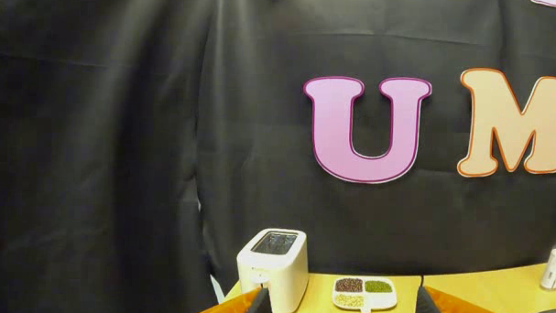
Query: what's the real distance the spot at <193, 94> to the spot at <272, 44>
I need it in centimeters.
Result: About 27.9 centimeters apart.
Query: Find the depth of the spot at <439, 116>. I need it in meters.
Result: I'd estimate 0.621 meters.
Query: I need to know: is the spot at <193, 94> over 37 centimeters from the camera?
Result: yes
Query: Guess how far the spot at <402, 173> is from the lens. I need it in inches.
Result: The spot at <402, 173> sits about 26.5 inches away.
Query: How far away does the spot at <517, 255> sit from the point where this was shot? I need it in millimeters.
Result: Maybe 590 millimeters.
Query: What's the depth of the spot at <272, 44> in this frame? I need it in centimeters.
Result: 74.6 centimeters or so.
